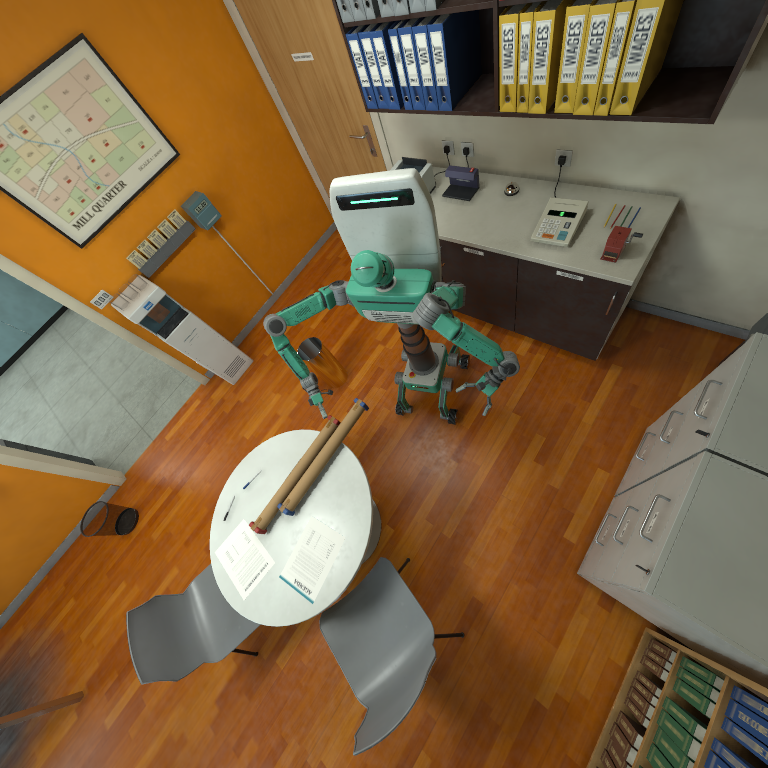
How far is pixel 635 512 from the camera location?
139.2 centimetres

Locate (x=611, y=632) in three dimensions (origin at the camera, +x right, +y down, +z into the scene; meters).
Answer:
(1.132, 1.237, 1.675)

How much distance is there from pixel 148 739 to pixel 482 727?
6.780 feet

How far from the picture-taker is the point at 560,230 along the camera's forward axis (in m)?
1.723

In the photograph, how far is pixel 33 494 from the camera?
8.462 ft

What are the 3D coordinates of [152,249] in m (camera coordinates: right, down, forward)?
(-1.705, -0.991, 2.478)

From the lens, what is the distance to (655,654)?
1459 millimetres

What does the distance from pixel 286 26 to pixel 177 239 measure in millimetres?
1560

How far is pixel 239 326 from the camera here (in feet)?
10.983

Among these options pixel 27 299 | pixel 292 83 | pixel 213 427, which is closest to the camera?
pixel 292 83

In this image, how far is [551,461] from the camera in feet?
6.856

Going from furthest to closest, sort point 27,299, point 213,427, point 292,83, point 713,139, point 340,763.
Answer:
point 27,299, point 213,427, point 292,83, point 340,763, point 713,139

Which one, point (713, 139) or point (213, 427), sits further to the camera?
point (213, 427)

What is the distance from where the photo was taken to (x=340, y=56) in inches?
81.27

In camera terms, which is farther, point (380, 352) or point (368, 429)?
point (380, 352)

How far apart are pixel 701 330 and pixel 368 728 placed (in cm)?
281.1

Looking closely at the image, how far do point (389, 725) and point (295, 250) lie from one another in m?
3.582

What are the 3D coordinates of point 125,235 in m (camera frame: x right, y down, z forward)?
(-1.808, -1.039, 2.354)

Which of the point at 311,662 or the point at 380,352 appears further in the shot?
the point at 380,352

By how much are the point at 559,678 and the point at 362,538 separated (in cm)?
123.3

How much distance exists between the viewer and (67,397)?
12.871 feet

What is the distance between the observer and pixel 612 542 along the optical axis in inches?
58.41

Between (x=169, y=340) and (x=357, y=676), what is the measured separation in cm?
246.8
